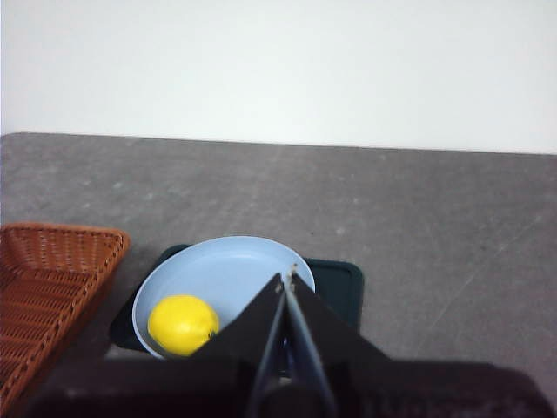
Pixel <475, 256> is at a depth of 507 millimetres.
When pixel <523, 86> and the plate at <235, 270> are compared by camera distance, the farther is pixel <523, 86>.
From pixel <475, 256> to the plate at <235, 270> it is 308 millimetres.
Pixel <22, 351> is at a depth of 410 millimetres.
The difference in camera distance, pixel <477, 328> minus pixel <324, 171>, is -293 millimetres.
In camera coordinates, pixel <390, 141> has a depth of 770 millimetres.
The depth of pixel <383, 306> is 448 millimetres.
